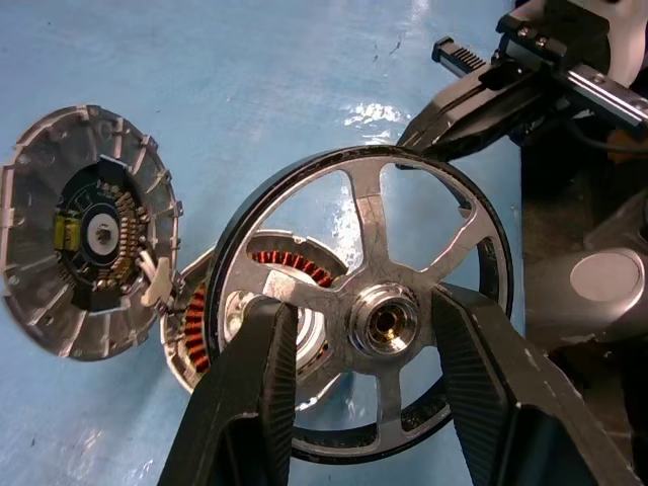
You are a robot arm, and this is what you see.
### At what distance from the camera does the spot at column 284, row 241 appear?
Maybe 20.5 cm.

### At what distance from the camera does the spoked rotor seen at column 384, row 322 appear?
Maybe 9.6 cm.

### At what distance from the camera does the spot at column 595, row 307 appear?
Maybe 34.2 cm.

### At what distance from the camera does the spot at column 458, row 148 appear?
Maybe 18.1 cm.

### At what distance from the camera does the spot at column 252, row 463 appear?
Maybe 6.3 cm.

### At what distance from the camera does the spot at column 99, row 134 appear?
Maybe 14.5 cm.

